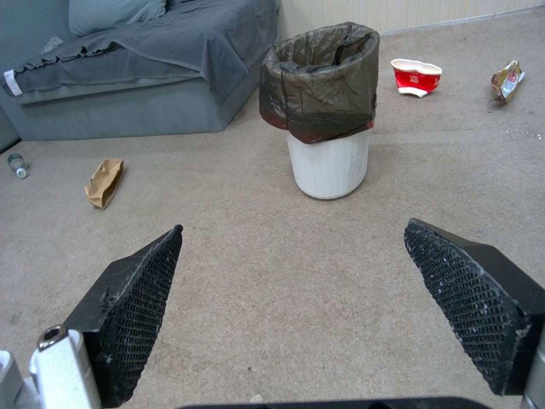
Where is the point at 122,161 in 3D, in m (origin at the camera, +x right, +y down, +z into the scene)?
(-0.588, -0.134, 1.081)

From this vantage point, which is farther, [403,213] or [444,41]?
[444,41]

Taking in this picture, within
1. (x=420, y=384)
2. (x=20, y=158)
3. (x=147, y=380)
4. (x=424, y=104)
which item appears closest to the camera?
(x=420, y=384)

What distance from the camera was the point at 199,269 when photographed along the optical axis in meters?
0.647

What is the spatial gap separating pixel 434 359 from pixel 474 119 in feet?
2.118

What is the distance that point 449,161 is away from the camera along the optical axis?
0.721 meters

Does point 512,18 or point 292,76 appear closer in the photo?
point 292,76

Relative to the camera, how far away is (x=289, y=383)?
0.446m

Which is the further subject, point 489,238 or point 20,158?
point 20,158

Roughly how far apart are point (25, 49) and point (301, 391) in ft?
6.153

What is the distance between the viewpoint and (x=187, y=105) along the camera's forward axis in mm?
1149

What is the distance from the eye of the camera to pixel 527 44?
1036mm

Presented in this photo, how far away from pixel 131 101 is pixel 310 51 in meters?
0.880

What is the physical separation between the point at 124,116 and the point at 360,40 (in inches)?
43.91

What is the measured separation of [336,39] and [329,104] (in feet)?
0.756

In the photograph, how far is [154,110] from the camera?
122.4 cm

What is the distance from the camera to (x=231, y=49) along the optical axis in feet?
3.359

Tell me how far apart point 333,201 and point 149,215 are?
1.818 ft

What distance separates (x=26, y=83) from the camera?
137.1 centimetres

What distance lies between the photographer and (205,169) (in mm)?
978

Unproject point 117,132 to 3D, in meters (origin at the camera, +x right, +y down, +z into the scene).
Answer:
(-0.771, -0.282, 1.376)

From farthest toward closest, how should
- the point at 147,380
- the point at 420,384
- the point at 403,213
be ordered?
1. the point at 403,213
2. the point at 147,380
3. the point at 420,384

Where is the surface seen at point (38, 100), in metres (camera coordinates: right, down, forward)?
(-1.200, -0.411, 1.408)
